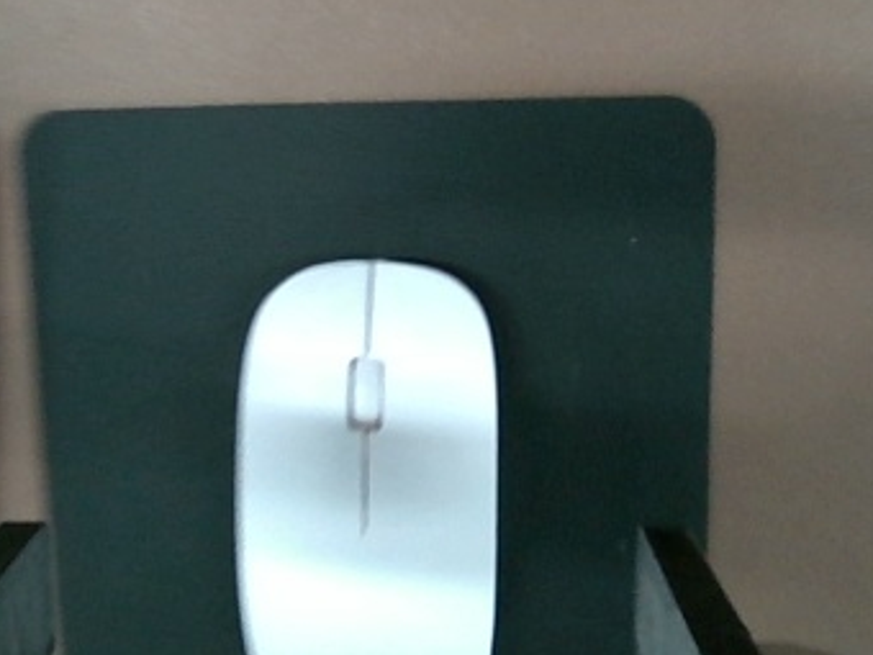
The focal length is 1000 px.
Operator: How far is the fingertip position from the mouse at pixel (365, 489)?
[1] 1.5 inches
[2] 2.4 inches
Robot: 2
